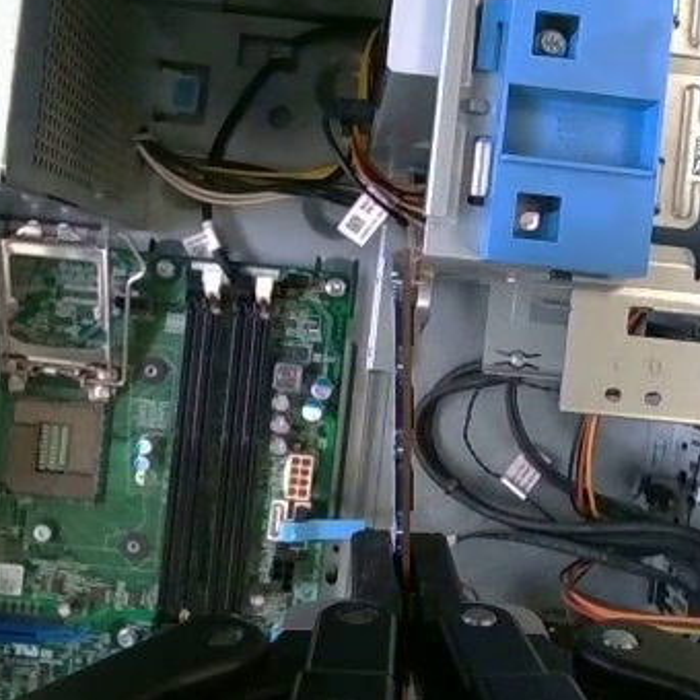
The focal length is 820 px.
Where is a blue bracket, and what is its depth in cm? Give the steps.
Location: (575, 40)
Opposite edges: (500, 90), (661, 106)
Size in pixels = sqrt((661 - 500)**2 + (106 - 90)**2) = 162 px
Physical size ~ 3.9 cm
Depth = focal length * physical size / size in pixels = 820 * 3.9 / 162 = 19.7 cm
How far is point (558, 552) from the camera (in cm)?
32.5
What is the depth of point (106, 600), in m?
0.344
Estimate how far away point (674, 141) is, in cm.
20.2
